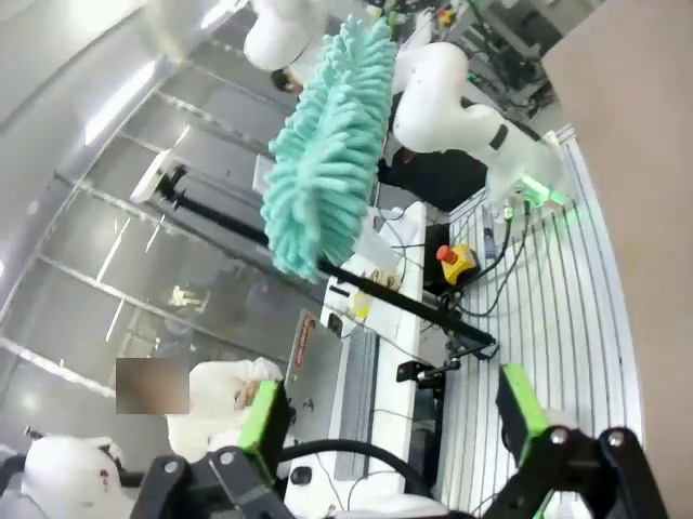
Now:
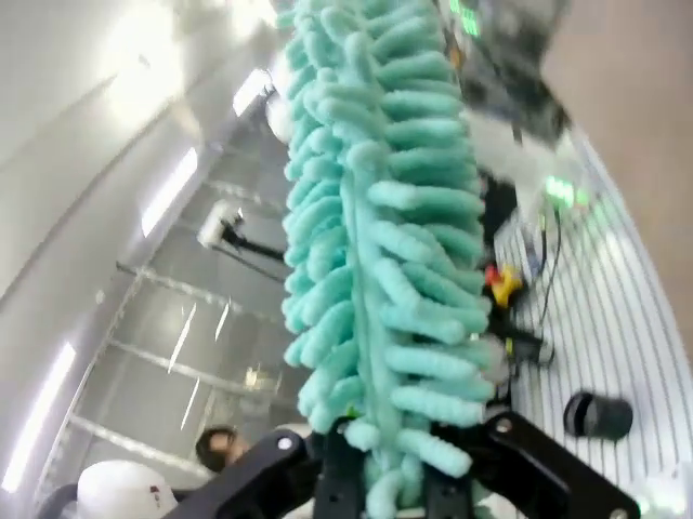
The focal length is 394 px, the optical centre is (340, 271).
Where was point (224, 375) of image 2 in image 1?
[150, 295]
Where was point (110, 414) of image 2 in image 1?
[34, 335]
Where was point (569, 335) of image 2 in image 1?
[517, 332]
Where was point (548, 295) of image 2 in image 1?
[500, 286]
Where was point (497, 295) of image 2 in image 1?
[446, 272]
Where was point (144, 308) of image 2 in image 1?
[77, 222]
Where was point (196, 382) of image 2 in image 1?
[120, 301]
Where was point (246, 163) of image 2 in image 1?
[201, 79]
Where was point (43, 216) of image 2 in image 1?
out of view
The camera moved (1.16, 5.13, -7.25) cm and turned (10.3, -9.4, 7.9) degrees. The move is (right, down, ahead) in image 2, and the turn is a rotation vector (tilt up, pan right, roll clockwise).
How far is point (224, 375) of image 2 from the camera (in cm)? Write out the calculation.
Same point in image 1: (150, 295)
Lens distortion: too large to triangulate
Estimated depth ≈ 258.9 cm
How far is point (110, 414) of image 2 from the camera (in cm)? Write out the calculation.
Same point in image 1: (34, 335)
Lens distortion: too large to triangulate
Estimated depth ≈ 209.1 cm
